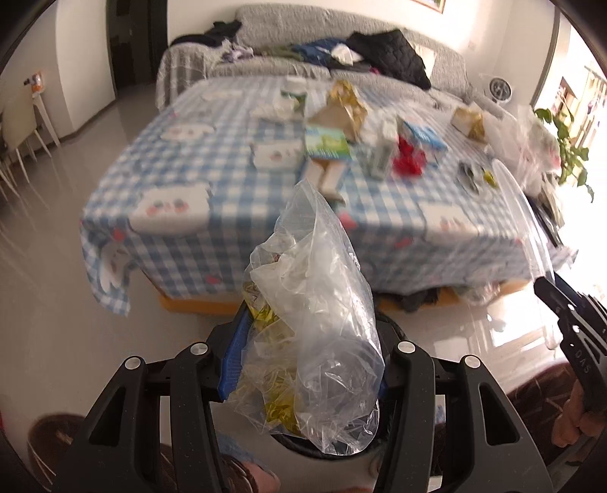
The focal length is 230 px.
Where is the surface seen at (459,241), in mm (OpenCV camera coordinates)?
(213, -11, 262)

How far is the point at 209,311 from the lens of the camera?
0.456 metres

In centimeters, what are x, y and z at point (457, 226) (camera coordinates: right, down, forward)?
(20.4, -3.0, 25.5)

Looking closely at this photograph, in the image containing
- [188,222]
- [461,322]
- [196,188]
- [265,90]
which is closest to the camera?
[188,222]

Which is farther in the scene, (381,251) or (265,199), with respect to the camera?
(381,251)

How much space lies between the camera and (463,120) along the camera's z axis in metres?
0.506

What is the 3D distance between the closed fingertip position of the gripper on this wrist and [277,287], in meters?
0.045

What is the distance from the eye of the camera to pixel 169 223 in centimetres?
21.3

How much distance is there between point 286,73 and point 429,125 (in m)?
0.807

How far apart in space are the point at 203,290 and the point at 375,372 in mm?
303

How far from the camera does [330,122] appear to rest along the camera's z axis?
31.5 cm

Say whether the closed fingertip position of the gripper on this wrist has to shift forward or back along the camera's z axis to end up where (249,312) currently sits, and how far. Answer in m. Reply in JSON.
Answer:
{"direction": "back", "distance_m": 0.031}

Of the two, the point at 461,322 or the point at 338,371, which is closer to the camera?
the point at 338,371

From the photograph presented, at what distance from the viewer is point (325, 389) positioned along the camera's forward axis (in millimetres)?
70

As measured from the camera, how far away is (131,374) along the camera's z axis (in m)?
0.054

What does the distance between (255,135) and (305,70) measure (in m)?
0.936

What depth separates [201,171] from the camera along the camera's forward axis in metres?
0.256

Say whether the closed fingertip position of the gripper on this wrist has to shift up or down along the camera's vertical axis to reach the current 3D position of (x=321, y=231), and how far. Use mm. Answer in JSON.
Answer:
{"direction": "up", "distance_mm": 42}

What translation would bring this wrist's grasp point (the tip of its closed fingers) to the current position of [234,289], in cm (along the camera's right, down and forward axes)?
(-9.8, 2.4, 19.8)

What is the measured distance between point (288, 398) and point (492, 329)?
3.250ft

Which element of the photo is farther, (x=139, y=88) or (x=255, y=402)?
(x=139, y=88)

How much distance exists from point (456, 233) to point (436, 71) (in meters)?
1.917

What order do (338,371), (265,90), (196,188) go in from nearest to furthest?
1. (338,371)
2. (196,188)
3. (265,90)

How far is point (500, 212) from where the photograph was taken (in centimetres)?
30.0

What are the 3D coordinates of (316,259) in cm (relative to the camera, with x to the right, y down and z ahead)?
(0.6, 0.4, 9.0)

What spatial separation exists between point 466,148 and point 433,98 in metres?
0.956

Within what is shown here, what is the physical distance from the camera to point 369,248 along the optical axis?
0.265 m
